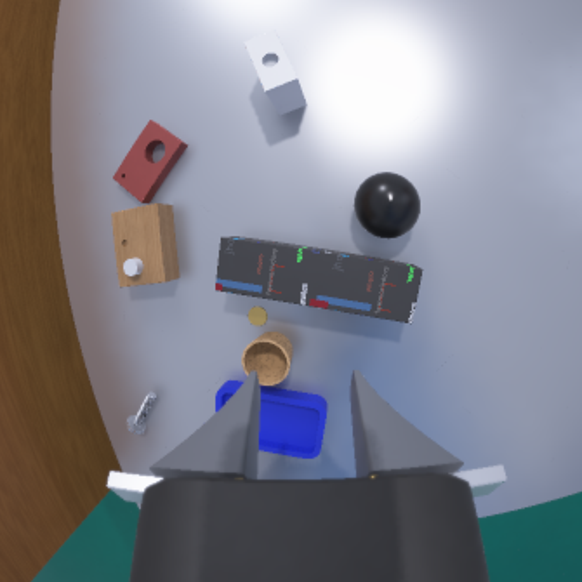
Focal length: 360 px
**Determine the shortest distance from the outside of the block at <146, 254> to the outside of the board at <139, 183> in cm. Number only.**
0.7

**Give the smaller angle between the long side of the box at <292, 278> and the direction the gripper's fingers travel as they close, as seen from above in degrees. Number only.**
9

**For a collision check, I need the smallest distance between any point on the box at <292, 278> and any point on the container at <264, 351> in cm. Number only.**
4.4

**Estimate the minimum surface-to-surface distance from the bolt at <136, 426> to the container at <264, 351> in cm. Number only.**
14.8

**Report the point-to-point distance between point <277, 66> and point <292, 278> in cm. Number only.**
20.5

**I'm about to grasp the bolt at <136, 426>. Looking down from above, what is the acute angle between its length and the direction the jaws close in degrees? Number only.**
53

